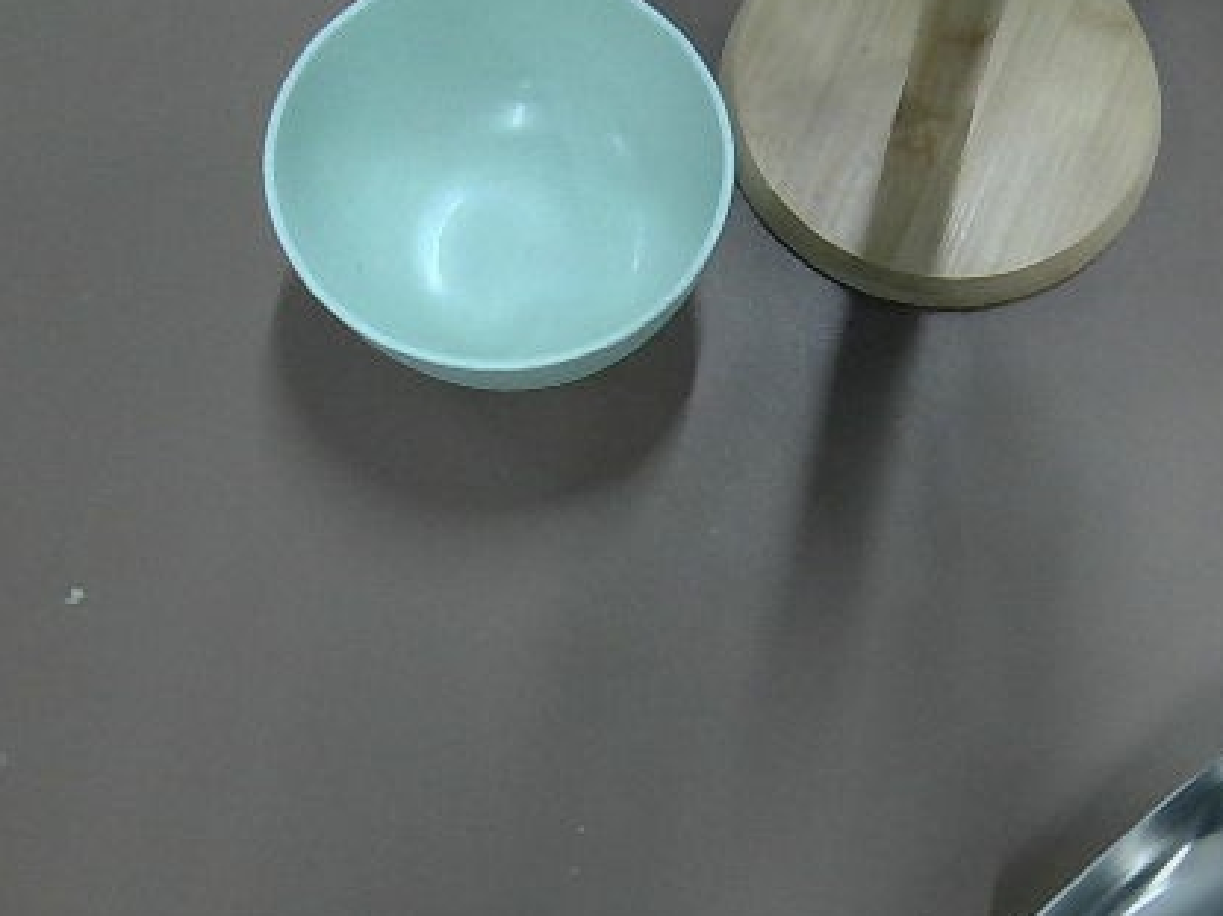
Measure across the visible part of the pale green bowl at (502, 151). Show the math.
True span ≈ 13.1 cm
Opposite edges: (293, 65), (699, 268)
Span in the image = √((699 − 293)² + (268 − 65)²) = 454 px
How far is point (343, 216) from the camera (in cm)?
41.3
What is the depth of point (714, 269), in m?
0.451
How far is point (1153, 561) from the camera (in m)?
0.434
